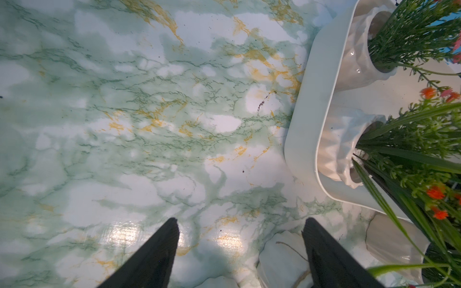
Best lateral move for the gripper to clear the neighbour pot @ (389, 246): left.
the depth move for the neighbour pot @ (389, 246) to reach the white ribbed pot @ (348, 122), relative to the camera, is closer
Best lateral move for the gripper to line up with the white ribbed pot @ (348, 122): right.
Toward the neighbour pot @ (389, 246), the white ribbed pot @ (348, 122) must move in the image in this vertical direction: down.
